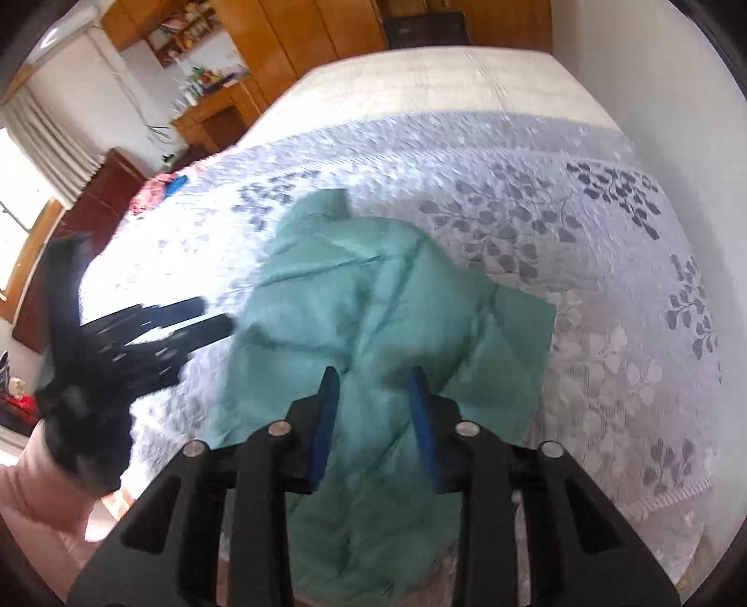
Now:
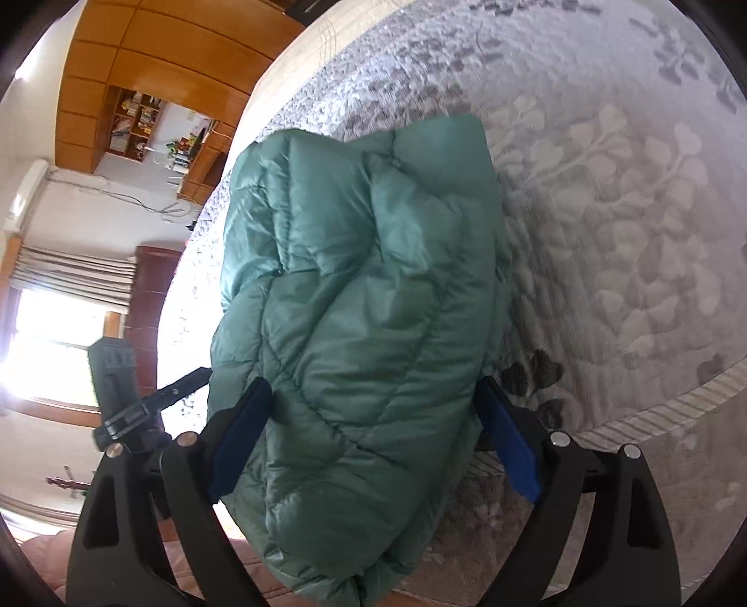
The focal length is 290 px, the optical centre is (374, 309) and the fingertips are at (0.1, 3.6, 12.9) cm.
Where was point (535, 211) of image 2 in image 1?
[547, 385]
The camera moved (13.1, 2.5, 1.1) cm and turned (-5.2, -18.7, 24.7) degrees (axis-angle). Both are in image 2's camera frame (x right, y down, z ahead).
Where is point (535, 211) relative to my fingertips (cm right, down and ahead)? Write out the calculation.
In image 1: (547, 385)
Lens distortion: too large to triangulate
Estimated depth ≈ 15.0 cm
Right of the camera ≈ 9.8 cm
Down from the camera ≈ -6.0 cm
From the fingertips = (right, down, depth) - fingertips = (9.8, -6.0, 15.0) - (0.1, 3.6, 12.9) = (9.7, -9.6, 2.1) cm
Between the fingers? no
